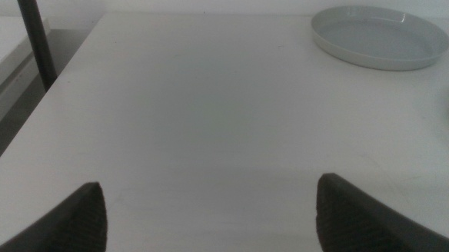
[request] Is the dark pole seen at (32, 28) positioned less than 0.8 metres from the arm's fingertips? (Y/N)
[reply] Y
